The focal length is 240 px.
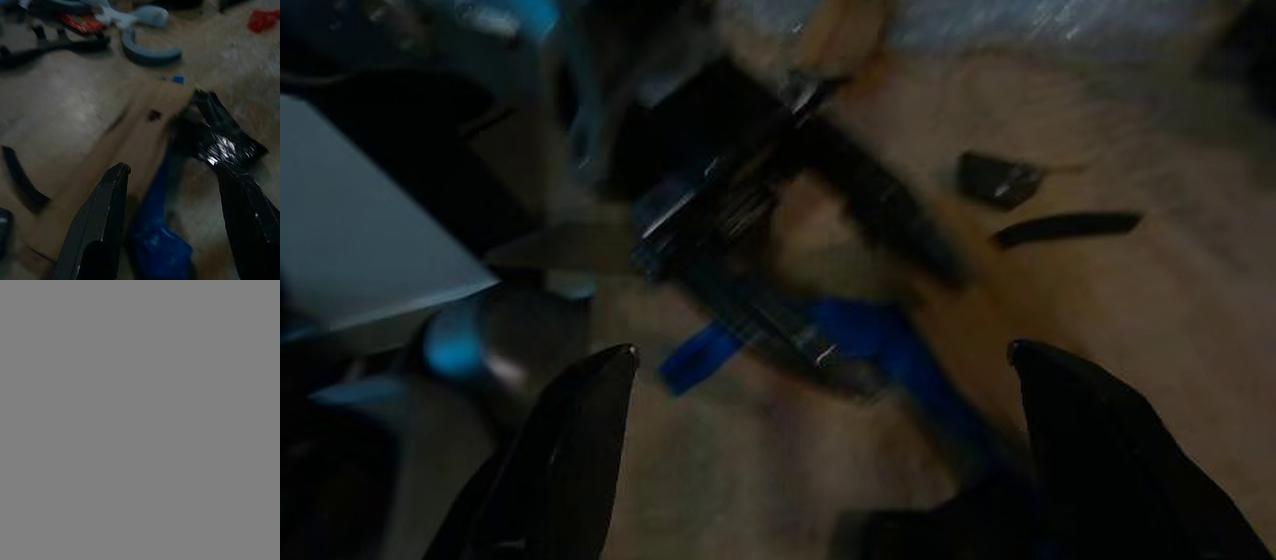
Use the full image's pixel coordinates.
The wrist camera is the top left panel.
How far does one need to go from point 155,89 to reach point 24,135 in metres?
0.100

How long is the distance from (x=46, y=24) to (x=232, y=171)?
0.259 metres

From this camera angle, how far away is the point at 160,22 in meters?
0.265

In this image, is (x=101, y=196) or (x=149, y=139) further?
(x=149, y=139)

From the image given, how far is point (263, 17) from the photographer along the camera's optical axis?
0.288 meters

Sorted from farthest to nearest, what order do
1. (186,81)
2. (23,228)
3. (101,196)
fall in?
(186,81) > (23,228) > (101,196)

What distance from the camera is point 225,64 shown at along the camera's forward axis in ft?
0.765

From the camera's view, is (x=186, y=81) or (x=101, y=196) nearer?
(x=101, y=196)

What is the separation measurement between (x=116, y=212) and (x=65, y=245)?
2.0 cm

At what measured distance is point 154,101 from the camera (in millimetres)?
171

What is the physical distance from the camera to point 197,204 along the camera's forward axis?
0.493ft

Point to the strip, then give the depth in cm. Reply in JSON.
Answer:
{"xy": [159, 227], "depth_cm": 12.4}

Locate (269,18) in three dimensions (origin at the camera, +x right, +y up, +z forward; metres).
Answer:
(0.162, 0.151, 0.286)

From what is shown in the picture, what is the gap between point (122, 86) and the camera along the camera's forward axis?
21.2 cm

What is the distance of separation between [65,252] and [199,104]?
15.0 centimetres

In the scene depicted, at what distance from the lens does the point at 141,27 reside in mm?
267

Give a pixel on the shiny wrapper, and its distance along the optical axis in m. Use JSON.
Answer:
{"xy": [221, 137], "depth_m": 0.169}

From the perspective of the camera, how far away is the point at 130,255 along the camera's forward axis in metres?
0.127

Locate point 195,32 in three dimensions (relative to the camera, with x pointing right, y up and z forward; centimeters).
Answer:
(6.3, 12.2, 26.5)
